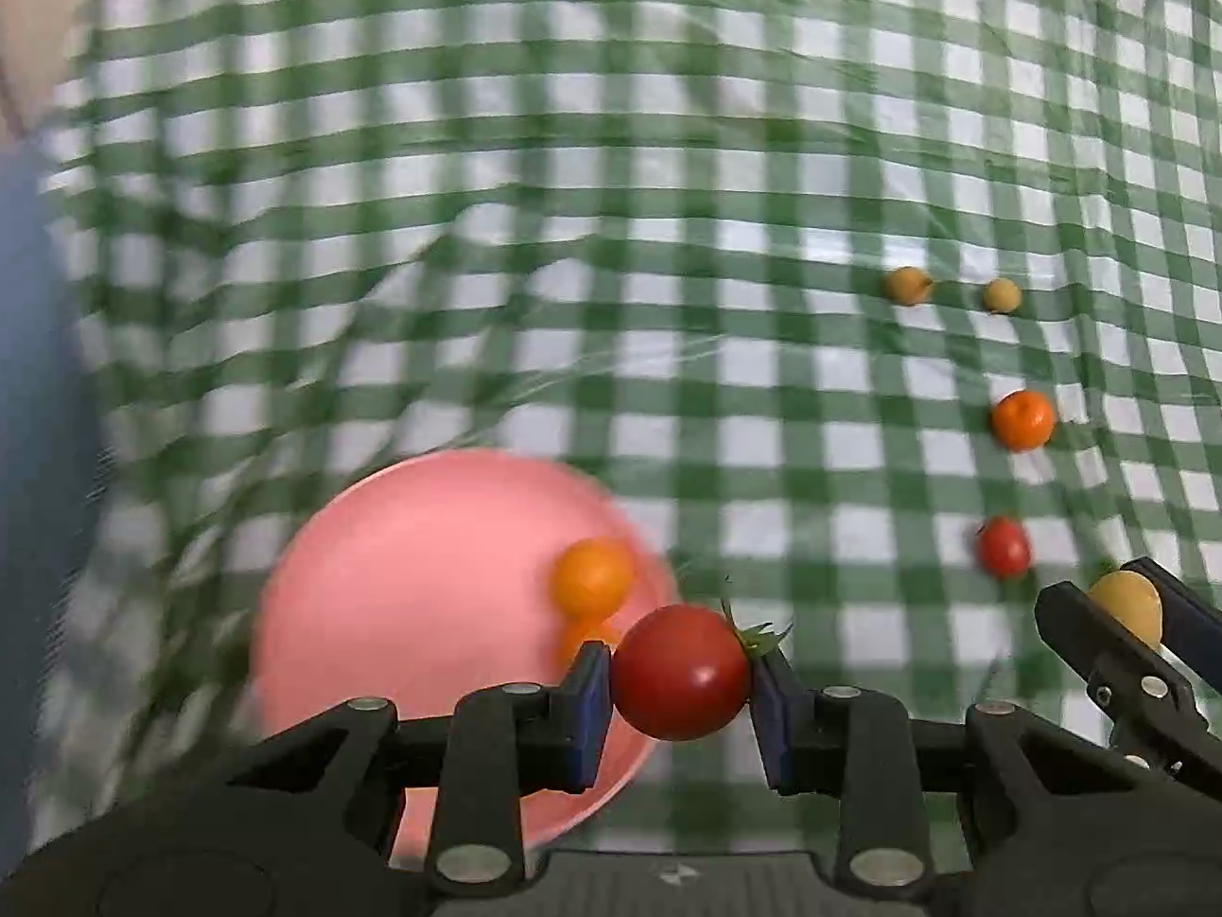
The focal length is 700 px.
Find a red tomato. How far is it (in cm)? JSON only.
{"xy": [679, 678], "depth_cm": 13.3}
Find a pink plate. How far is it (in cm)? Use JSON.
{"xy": [410, 592], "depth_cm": 32.6}
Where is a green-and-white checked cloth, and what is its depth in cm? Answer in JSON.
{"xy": [568, 161], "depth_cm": 47.5}
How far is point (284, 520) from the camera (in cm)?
34.3
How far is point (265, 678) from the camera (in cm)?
27.2
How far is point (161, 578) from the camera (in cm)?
29.1
